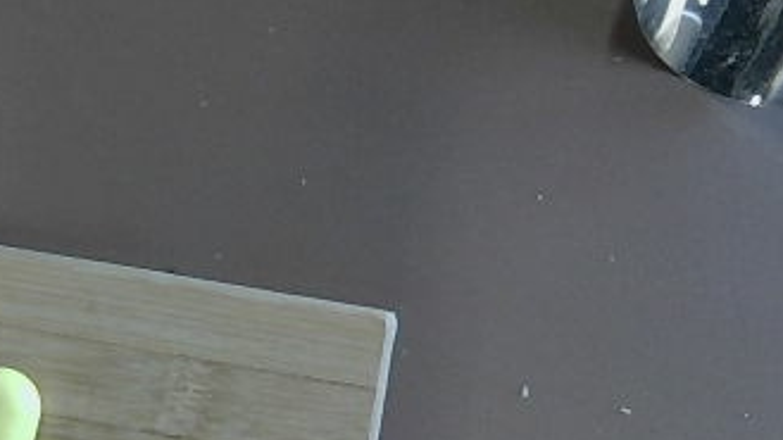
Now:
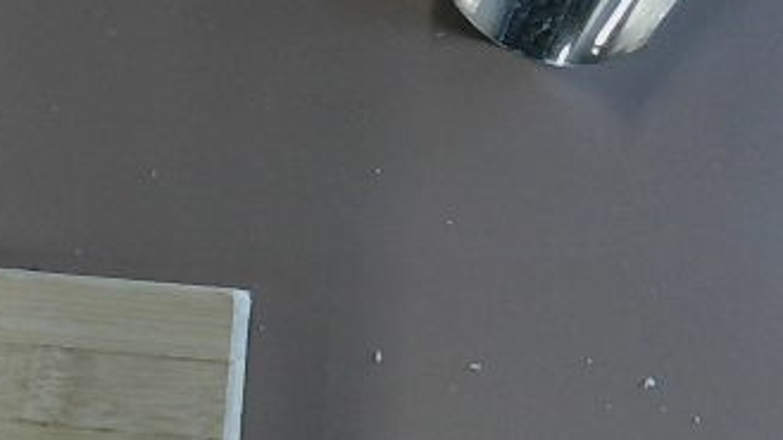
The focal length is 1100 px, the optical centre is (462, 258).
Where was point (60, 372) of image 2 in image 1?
[197, 385]
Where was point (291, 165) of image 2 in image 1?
[450, 184]
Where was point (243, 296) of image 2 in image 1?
[392, 318]
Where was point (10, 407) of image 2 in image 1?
[143, 417]
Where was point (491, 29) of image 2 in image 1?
[678, 63]
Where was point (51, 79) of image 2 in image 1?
[203, 73]
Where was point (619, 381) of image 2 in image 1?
[774, 439]
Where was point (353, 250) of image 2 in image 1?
[507, 279]
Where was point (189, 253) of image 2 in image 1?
[335, 267]
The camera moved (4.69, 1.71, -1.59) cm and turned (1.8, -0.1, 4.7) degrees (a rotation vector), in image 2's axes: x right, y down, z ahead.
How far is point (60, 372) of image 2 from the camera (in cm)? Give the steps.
Match in image 1: (197, 385)
Lens distortion: small
Without the rotation = (197, 385) rotated by (-1.8, 0.1, -4.7) degrees = (211, 441)
Shift in x = 211 - 60 = 151 px
Pixels from centre = 211 - 462 = -251 px
Depth = (focal length * move right - pixels from centre * move ahead) / shift = (1100 * 4.69 - (-251) * (-1.59)) / 151 = (5159 - 399.09) / 151 = 4759.91 / 151 = 31.5 cm
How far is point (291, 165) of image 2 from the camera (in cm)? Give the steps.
Match in image 1: (450, 184)
Lens distortion: small
Without the rotation = (450, 184) rotated by (-1.8, 0.1, -4.7) degrees = (447, 220)
Shift in x = 447 - 291 = 156 px
Pixels from centre = 447 - 462 = -15 px
Depth = (focal length * move right - pixels from centre * move ahead) / shift = (1100 * 4.69 - (-15) * (-1.59)) / 156 = (5159 - 23.85) / 156 = 5135.15 / 156 = 32.9 cm
